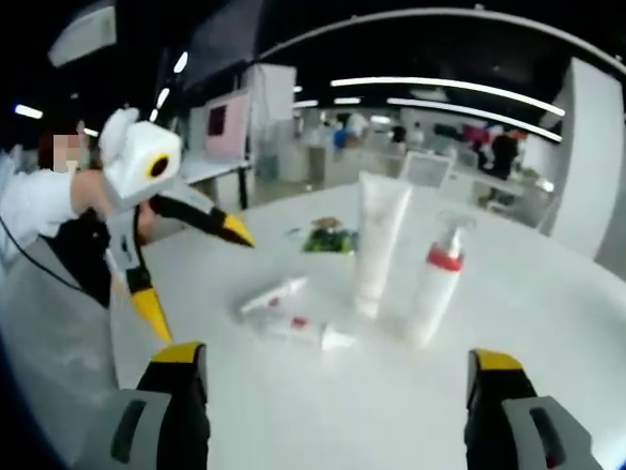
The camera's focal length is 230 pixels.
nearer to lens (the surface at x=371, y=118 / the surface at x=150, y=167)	The surface at x=150, y=167.
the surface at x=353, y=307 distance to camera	31 cm.
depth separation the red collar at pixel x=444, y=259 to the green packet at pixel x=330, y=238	31 cm.
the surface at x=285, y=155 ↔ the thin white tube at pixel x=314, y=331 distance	373 cm.
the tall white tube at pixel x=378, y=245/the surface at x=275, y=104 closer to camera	The tall white tube at pixel x=378, y=245.
